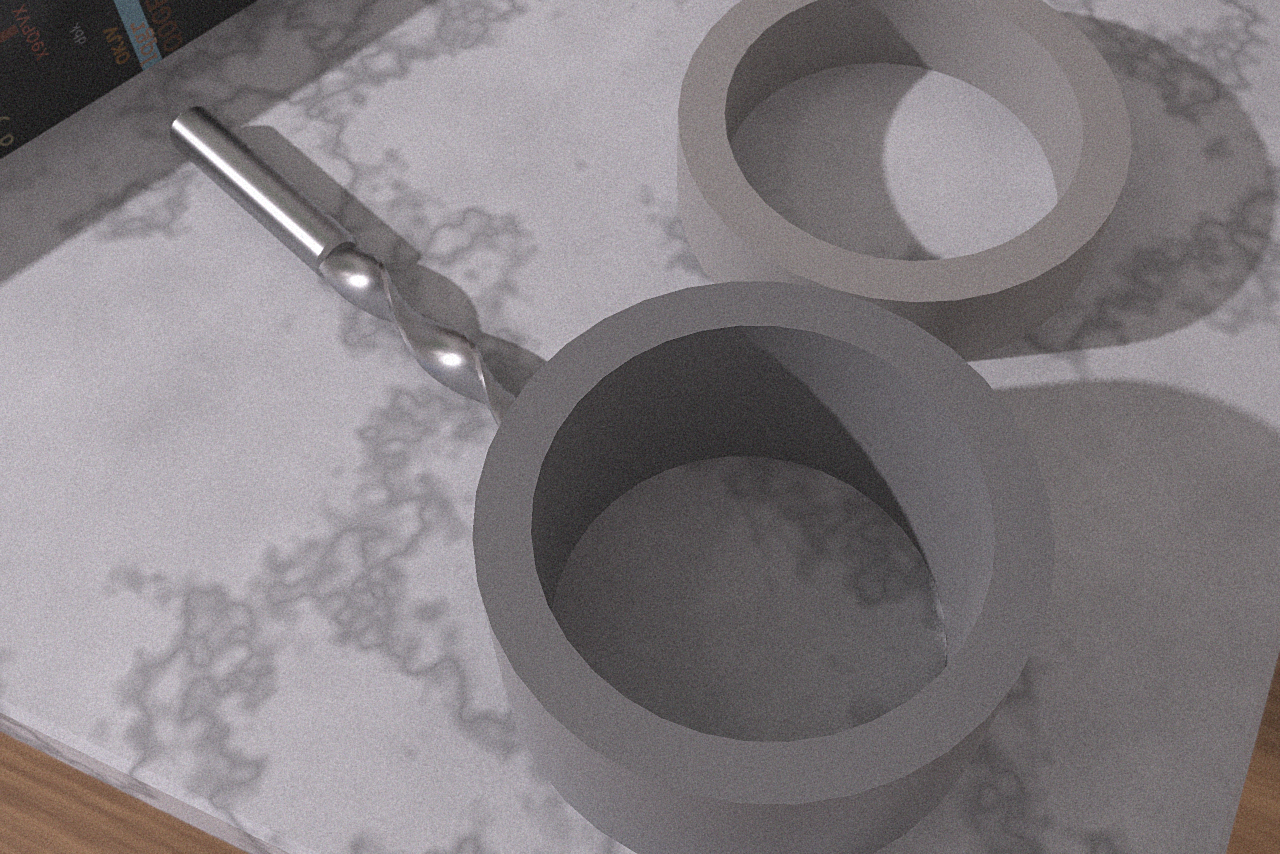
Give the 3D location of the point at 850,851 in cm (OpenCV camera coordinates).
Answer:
(3.6, 7.3, 25.9)

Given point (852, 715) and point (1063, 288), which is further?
point (1063, 288)

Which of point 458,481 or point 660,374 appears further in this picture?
point 458,481

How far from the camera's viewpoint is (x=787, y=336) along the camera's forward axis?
0.882 feet

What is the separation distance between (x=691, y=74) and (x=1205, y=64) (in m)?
0.13

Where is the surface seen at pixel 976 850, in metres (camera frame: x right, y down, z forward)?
(0.060, 0.075, 0.268)

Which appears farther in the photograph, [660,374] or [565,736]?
[660,374]

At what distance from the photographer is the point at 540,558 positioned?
0.873 ft

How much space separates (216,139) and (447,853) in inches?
6.58

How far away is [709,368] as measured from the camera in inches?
10.94

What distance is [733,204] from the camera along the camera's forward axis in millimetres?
311

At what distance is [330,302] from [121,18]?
87mm

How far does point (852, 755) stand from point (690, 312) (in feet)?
0.28

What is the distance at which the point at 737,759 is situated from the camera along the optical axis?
228 mm

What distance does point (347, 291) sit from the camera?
32.3cm

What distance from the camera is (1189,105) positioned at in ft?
1.16

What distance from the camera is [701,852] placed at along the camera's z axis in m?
0.25

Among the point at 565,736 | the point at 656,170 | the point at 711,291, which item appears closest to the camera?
the point at 565,736

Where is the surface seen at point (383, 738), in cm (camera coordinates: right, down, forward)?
(-4.8, 5.8, 28.0)

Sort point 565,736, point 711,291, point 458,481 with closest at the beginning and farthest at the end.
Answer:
1. point 565,736
2. point 711,291
3. point 458,481

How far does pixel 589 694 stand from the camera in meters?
0.23

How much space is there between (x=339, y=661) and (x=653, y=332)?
0.289 ft

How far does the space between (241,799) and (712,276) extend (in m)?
0.14
